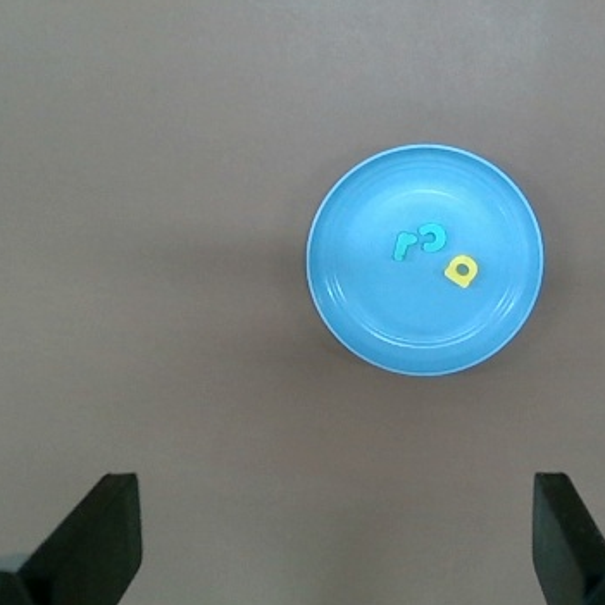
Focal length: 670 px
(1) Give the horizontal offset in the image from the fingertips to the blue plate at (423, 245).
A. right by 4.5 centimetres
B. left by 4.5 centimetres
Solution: A
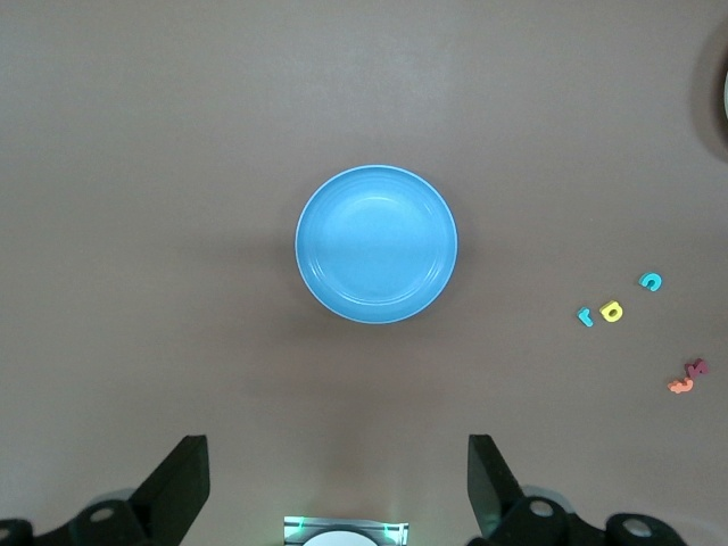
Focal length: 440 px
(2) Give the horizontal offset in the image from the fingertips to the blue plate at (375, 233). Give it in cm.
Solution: right by 2.0 centimetres
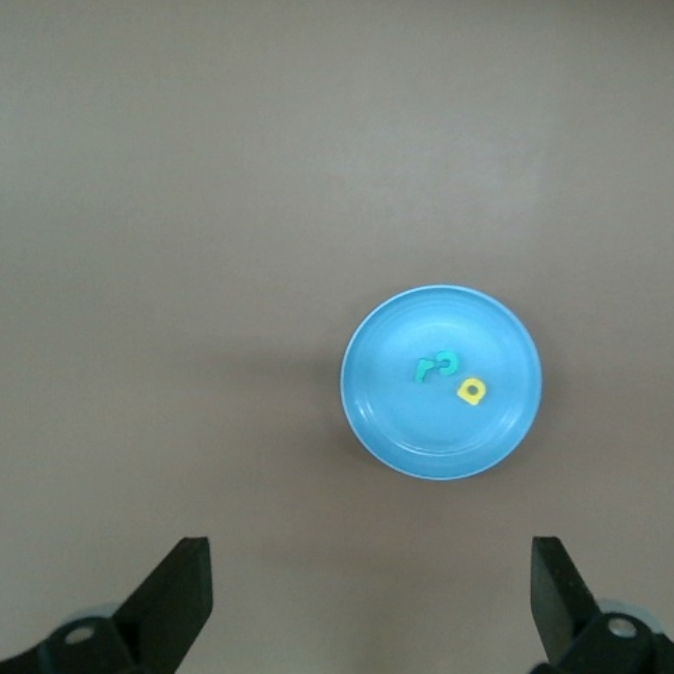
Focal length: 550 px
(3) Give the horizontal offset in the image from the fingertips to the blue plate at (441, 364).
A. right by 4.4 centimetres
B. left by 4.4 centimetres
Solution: A
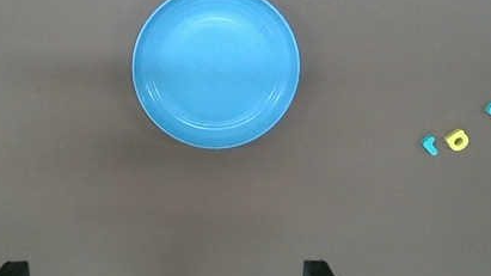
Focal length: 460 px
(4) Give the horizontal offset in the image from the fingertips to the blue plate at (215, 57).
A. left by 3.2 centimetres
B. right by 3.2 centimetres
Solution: B
